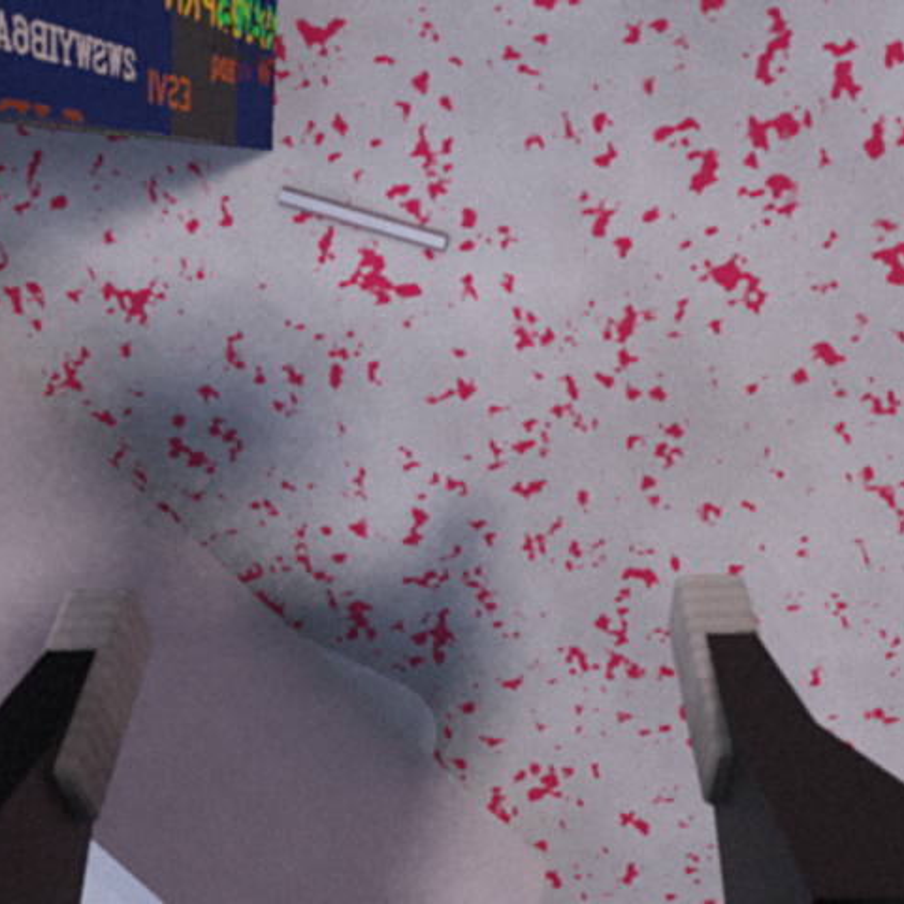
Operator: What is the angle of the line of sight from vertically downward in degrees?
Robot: 18
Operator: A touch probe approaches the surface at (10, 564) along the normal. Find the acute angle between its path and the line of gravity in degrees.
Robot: 90
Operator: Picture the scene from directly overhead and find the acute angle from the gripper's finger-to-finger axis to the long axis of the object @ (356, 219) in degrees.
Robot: 17
